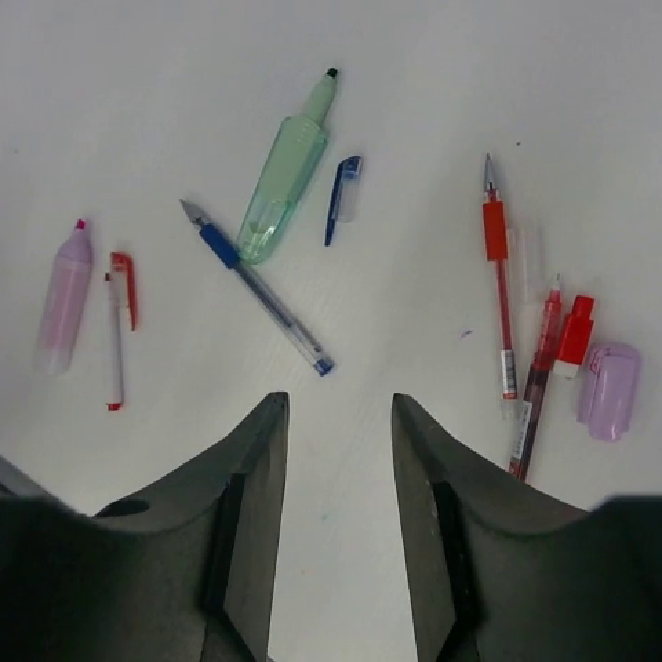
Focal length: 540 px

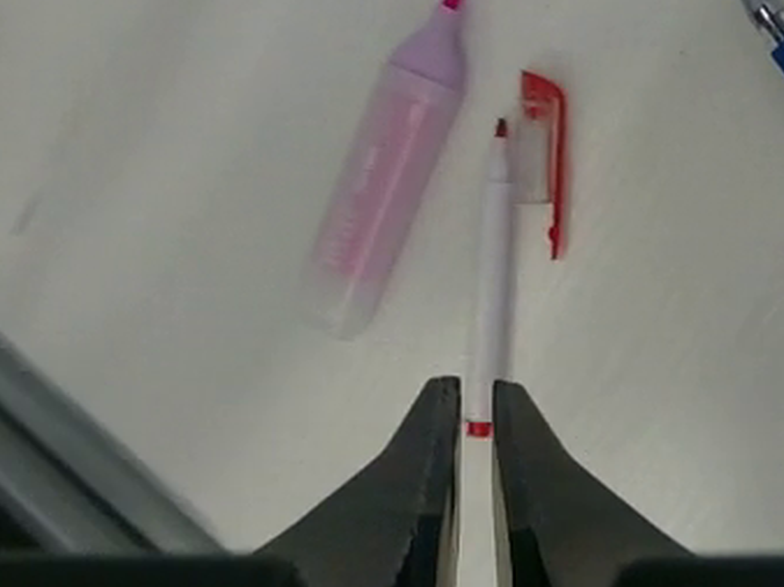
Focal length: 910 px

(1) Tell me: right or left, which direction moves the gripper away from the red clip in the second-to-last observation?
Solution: Right.
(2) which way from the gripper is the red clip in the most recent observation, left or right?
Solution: Right.
